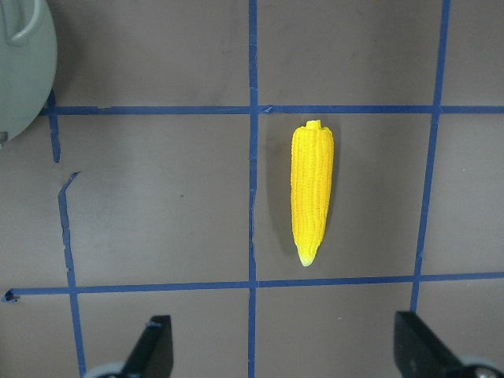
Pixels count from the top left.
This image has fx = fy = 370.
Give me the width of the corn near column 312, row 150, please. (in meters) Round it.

That'd be about 0.05 m.

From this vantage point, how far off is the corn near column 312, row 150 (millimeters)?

It's about 426 mm away.

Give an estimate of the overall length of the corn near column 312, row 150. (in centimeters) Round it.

I'd say 18 cm.

